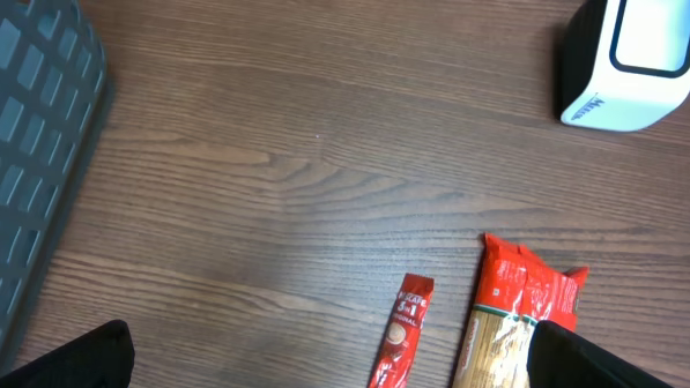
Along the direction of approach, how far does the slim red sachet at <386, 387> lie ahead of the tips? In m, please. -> 0.139m
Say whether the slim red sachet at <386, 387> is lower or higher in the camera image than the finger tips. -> Lower
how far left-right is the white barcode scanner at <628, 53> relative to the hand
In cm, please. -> Right 26.0cm
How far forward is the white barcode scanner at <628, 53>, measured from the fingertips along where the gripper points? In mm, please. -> 277mm
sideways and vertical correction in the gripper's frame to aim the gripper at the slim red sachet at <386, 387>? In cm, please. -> Right 5.0cm, down 19.2cm
